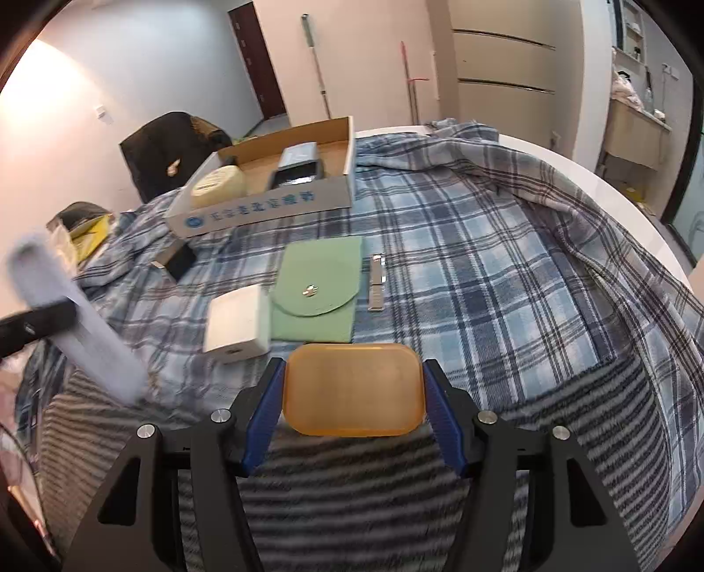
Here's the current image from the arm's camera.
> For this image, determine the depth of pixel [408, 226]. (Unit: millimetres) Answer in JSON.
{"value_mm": 233}
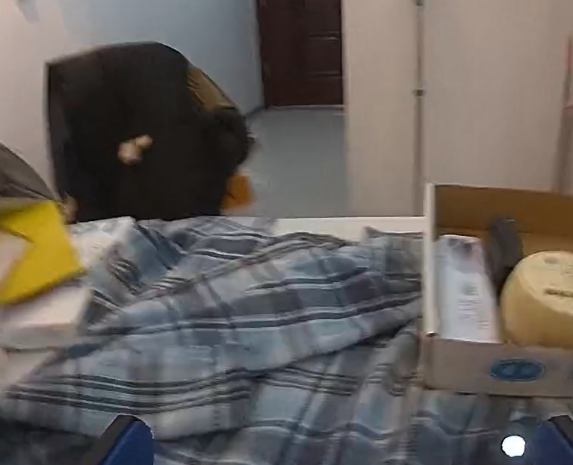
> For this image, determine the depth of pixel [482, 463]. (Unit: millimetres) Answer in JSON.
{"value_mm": 176}
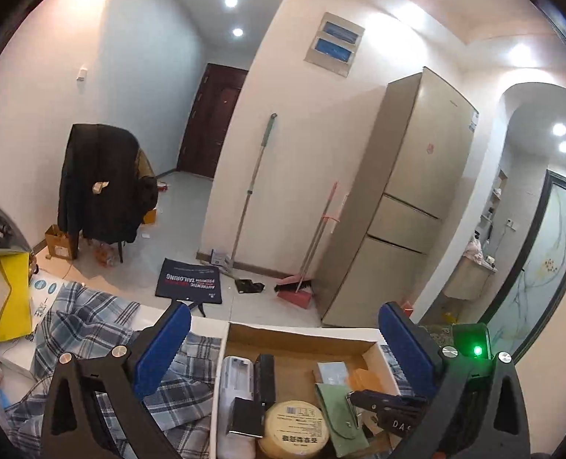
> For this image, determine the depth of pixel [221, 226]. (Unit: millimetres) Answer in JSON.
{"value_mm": 1615}
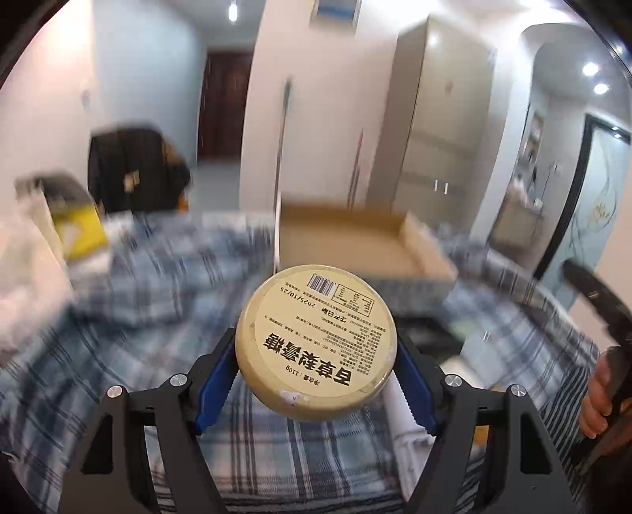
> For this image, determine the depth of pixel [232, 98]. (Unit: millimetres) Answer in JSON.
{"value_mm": 3142}
